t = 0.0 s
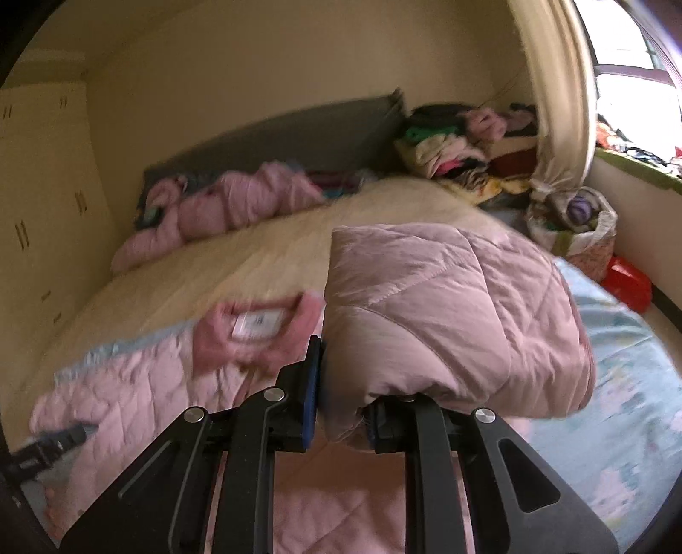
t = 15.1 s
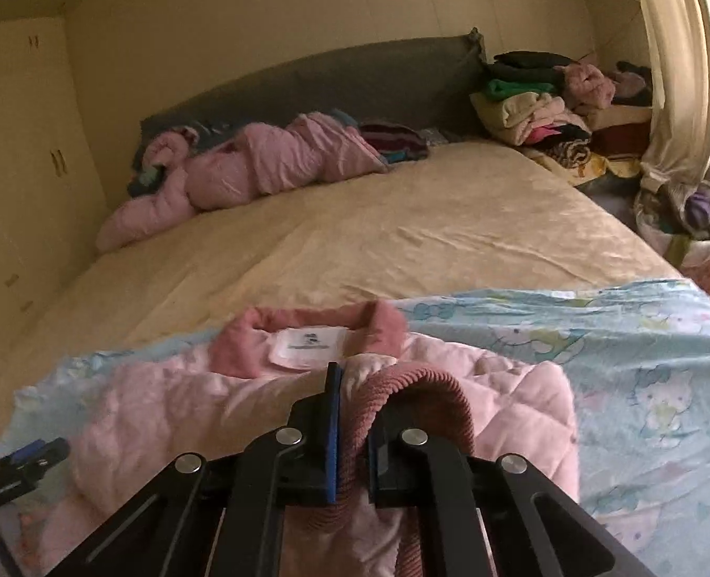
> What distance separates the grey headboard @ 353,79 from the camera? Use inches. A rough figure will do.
57 inches
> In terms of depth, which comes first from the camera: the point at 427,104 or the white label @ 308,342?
the white label @ 308,342
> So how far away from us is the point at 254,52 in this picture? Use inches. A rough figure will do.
59 inches
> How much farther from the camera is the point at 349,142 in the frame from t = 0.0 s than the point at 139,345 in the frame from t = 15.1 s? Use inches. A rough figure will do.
44 inches
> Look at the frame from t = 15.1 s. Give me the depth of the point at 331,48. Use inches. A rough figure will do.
58 inches
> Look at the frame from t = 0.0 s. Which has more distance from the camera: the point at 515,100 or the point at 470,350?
the point at 515,100
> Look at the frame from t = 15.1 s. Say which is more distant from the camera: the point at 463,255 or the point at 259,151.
the point at 259,151
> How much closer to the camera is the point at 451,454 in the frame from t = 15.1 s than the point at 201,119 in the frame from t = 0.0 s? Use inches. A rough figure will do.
61 inches
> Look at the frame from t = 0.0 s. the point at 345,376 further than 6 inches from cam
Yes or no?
no
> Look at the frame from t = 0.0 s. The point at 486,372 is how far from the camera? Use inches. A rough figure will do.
3 inches
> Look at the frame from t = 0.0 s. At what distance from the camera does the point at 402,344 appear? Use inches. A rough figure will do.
3 inches
